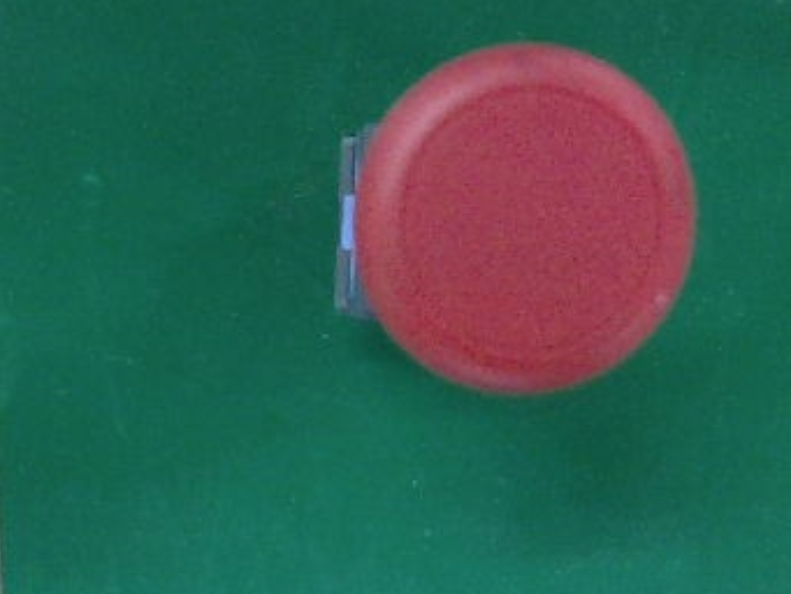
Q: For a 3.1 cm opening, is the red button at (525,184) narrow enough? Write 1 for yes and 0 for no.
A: 0
